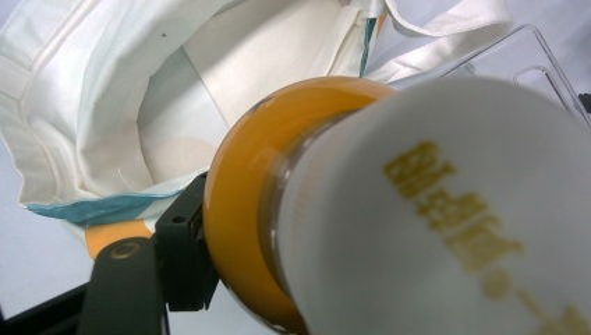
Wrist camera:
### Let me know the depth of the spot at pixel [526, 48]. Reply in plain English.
The depth is 322 mm.

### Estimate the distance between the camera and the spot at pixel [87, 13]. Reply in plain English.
Its depth is about 240 mm.

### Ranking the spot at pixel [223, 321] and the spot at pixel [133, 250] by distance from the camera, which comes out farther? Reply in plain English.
I'd go with the spot at pixel [223, 321].

